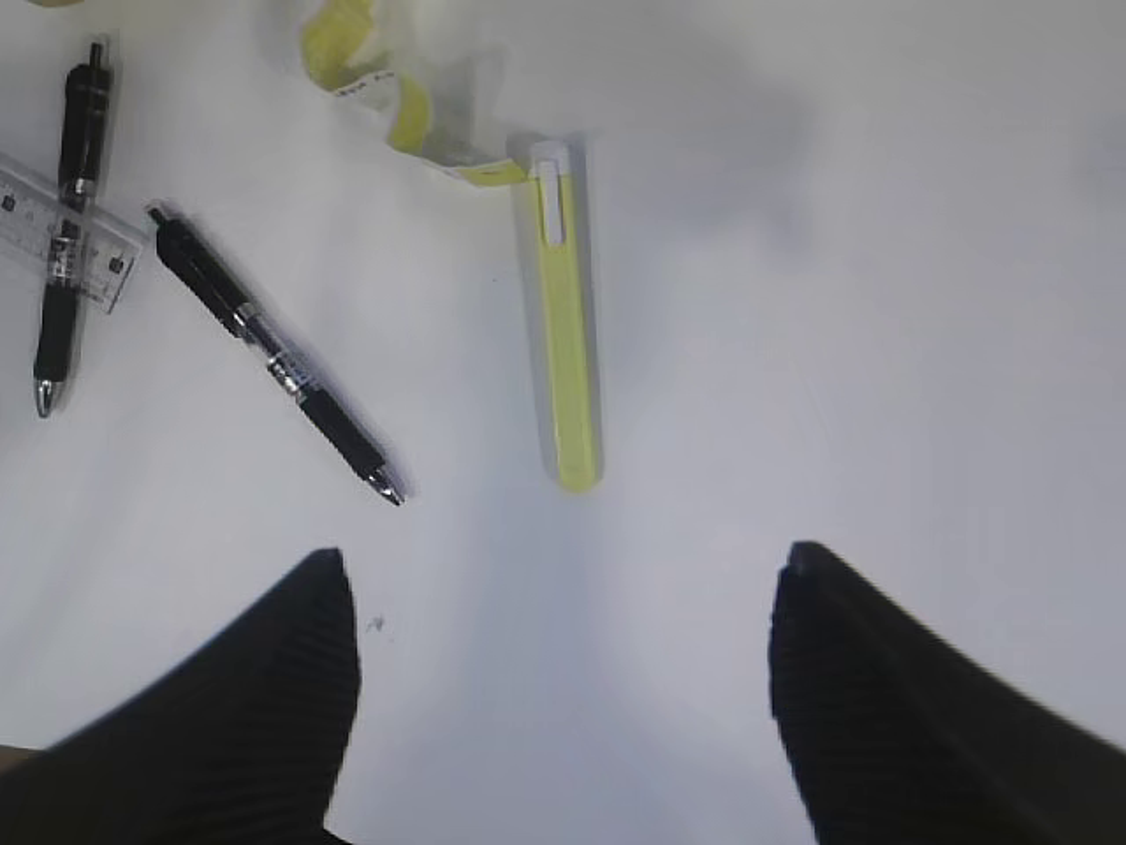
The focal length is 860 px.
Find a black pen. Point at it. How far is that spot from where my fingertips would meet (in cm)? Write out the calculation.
Where the fingertips would meet: pixel (557, 569), depth ≈ 12.1 cm
Black pen: pixel (182, 250), depth ≈ 33.2 cm
Ahead = object depth − fingertip depth = 33.2 − 12.1 = 21.1 cm
Right of the fingertips ≈ -14.5 cm
Down from the fingertips ≈ -7.8 cm
Distance = √(ahead² + right² + down²) = √(21.1² + (-14.5)² + (-7.8)²) = 26.8 cm
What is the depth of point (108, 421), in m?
0.354
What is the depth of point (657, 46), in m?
0.309
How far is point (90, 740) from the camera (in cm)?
7.4
